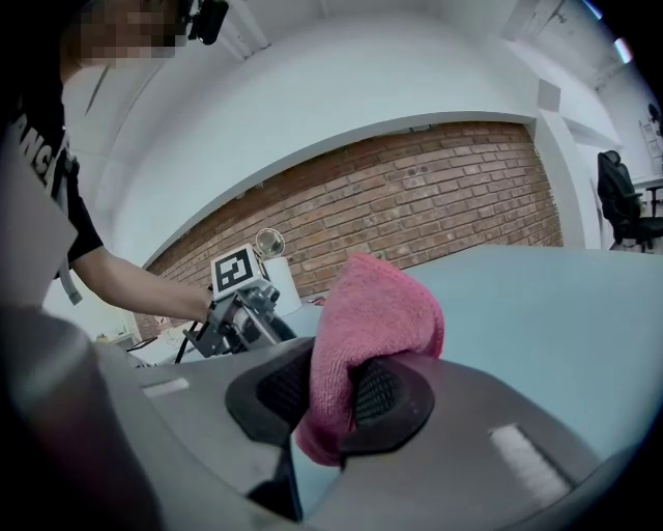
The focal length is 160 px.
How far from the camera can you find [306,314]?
49.8cm

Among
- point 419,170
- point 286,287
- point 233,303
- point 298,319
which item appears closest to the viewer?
point 233,303

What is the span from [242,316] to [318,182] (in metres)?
0.73

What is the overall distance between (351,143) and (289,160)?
32.5 cm

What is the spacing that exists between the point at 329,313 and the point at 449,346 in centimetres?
19.0

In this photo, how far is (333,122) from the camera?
56.4 centimetres

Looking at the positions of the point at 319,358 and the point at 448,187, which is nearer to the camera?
the point at 319,358

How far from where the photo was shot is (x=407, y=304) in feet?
0.28

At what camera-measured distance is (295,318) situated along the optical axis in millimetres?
487

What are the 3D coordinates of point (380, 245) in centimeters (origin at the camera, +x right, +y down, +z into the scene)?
(21.8, -7.8, 70.3)

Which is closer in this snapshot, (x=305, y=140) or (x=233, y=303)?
(x=233, y=303)

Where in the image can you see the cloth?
[378, 311]

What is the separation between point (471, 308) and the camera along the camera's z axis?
0.22m

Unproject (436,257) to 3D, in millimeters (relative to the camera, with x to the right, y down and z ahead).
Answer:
(482, -20, 656)

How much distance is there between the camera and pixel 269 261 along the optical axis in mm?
551

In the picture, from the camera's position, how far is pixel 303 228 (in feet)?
2.51

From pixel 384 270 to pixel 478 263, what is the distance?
529mm

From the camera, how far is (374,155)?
67.0 cm
